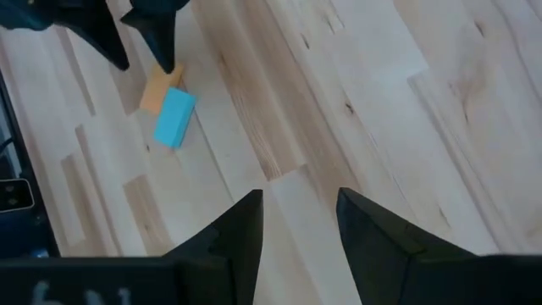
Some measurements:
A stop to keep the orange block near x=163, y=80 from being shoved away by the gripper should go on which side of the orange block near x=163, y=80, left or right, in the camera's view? Left
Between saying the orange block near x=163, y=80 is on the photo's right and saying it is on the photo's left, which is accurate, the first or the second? The second
